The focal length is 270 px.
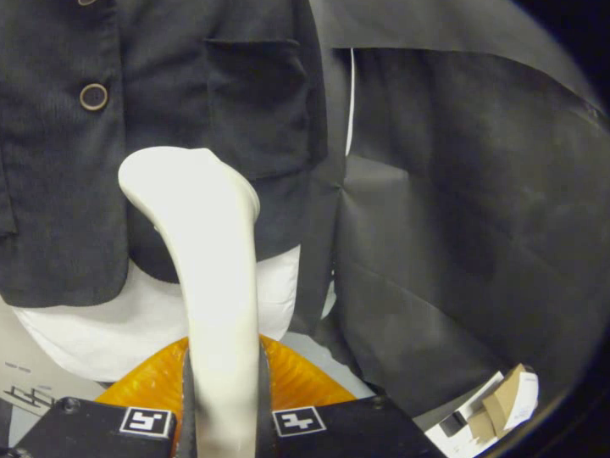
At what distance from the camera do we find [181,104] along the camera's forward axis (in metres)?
0.164

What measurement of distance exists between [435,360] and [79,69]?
107.2cm

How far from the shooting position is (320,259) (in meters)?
0.946

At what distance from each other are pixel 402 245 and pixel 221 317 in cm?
73.5

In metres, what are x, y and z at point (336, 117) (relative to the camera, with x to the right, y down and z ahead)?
(0.112, -0.368, 0.738)

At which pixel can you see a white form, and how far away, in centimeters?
[120,327], 20.1 centimeters

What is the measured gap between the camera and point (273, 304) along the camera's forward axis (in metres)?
0.288

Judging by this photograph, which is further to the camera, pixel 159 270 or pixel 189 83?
pixel 159 270

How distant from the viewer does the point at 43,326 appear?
14.9cm

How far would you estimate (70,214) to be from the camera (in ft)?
0.472

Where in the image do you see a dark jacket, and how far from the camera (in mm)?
(120, 115), 140 mm

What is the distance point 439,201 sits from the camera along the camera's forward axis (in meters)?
0.646

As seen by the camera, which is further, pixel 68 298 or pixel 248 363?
pixel 68 298

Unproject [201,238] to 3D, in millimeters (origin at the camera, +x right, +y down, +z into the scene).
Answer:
(-46, 5, 116)

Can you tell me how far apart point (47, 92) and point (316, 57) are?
0.808 ft

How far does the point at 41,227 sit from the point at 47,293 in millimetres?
70

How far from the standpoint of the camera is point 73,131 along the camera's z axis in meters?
0.125

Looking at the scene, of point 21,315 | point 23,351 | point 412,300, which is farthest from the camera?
point 412,300

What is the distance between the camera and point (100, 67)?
4.53 inches
